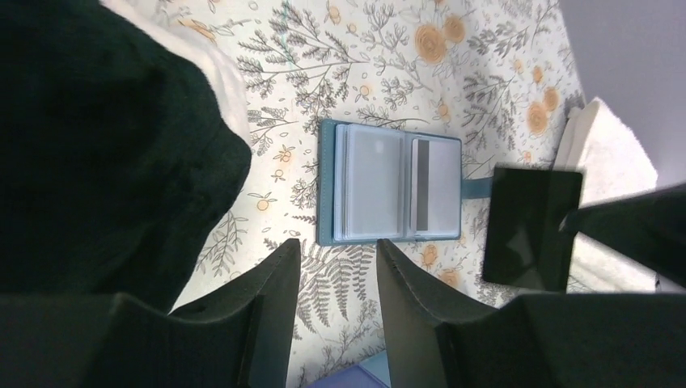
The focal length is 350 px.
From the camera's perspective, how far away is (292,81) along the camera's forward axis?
276 mm

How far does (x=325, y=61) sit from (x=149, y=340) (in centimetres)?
28.3

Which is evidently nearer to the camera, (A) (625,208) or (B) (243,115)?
(A) (625,208)

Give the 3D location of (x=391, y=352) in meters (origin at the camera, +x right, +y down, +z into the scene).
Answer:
(0.014, 0.046, 0.103)

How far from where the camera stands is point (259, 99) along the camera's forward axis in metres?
0.264

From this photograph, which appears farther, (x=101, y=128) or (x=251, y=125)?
(x=251, y=125)

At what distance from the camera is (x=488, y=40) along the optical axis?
38.6 cm

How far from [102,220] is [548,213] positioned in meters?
0.239

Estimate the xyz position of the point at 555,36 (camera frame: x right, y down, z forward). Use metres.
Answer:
(0.274, -0.210, 0.448)

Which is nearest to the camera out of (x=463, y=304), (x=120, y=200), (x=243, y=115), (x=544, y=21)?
(x=463, y=304)

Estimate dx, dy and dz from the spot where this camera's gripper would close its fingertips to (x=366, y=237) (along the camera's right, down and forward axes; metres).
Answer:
(0.021, 0.015, 0.145)

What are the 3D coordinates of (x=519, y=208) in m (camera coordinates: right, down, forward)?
(0.116, 0.007, 0.229)

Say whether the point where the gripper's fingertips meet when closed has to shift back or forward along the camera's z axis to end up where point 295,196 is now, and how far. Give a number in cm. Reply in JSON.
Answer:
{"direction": "forward", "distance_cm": 12.8}

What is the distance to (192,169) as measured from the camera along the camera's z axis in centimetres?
16.4

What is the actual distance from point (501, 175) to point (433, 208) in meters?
0.108

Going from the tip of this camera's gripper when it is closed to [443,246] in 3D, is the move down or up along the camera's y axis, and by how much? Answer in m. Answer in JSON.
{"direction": "down", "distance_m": 0.030}

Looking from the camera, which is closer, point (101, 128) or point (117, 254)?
point (101, 128)

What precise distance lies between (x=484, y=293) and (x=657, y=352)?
1.257 ft

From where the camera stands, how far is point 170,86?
0.130 meters

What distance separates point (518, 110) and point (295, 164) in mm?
289

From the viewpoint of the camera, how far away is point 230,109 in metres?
0.251

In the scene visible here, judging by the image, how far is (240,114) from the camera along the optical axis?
0.254 m

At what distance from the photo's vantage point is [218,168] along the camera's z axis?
18.3 centimetres

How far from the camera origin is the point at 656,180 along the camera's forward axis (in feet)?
1.682

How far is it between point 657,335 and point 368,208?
26.3 centimetres

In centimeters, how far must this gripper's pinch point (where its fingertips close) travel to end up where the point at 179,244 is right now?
8.0

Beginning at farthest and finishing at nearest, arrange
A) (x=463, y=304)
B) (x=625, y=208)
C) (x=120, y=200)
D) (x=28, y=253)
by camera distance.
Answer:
(x=625, y=208) > (x=120, y=200) > (x=28, y=253) > (x=463, y=304)
